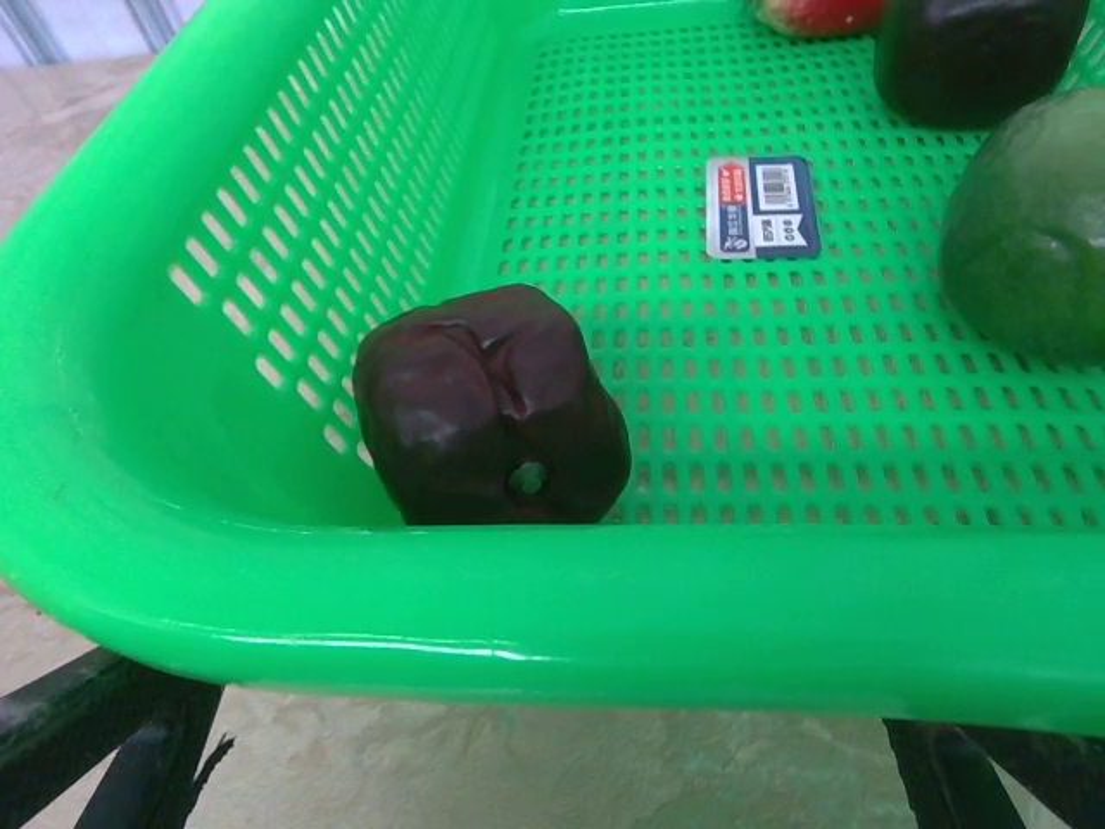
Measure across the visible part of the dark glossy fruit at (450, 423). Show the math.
Real size ≈ 4.7 cm
Endpoints: (365, 441), (606, 393)
Apparent size = √((606 − 365)² + (441 − 393)²) = 246 px
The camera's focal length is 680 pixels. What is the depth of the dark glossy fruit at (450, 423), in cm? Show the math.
Distance = focal length × real size ÷ apparent size = 680 × 4.7 ÷ 246 = 13.0 cm
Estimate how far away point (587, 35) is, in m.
0.313
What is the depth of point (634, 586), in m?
0.064
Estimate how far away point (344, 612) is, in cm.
6.7
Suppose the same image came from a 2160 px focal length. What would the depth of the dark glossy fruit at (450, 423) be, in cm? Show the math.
Distance = focal length × real size ÷ apparent size = 2160 × 4.7 ÷ 246 = 41.3 cm
